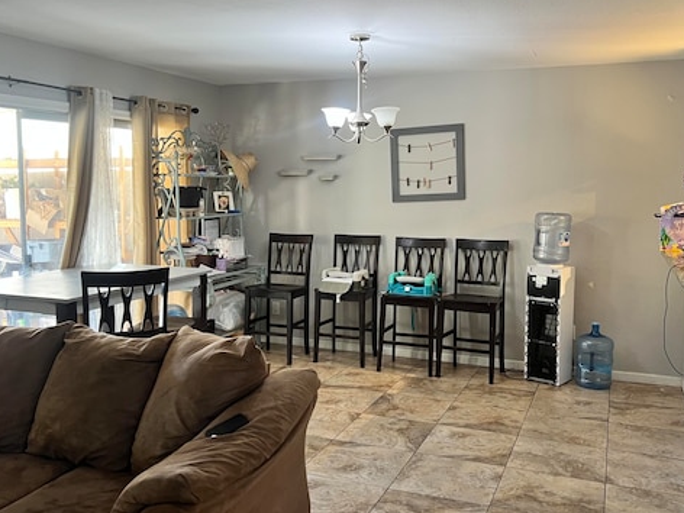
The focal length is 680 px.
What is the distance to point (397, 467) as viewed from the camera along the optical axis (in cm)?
353

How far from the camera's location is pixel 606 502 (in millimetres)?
3164

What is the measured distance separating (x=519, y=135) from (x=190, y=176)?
261cm

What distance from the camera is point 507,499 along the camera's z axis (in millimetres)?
3183

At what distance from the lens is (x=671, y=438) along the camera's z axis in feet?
12.9

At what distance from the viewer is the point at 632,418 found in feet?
14.0

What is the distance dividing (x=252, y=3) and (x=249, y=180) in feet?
9.72

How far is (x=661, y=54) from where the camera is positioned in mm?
4535

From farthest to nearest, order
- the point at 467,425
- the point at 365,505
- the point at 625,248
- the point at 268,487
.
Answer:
the point at 625,248 → the point at 467,425 → the point at 365,505 → the point at 268,487

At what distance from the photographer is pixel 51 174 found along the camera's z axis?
175 inches

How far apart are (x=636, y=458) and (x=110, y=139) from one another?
3.74 m

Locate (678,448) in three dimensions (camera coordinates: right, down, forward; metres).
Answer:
(1.83, 1.04, 3.78)

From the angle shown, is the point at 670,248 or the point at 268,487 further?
the point at 670,248

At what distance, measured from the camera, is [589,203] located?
16.6ft

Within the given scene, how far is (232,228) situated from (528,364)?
2794mm

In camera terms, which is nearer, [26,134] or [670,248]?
[670,248]

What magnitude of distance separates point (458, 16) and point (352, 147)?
233 cm

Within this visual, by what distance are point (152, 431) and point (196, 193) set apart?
129 inches

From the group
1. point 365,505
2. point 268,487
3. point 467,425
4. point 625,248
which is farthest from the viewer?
point 625,248

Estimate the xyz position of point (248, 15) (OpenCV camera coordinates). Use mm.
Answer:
(-479, -1236, 3458)

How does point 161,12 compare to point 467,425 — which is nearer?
point 161,12

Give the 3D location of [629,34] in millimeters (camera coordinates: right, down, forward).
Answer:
(1648, -1276, 3910)

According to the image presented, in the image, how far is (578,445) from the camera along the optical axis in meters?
3.82
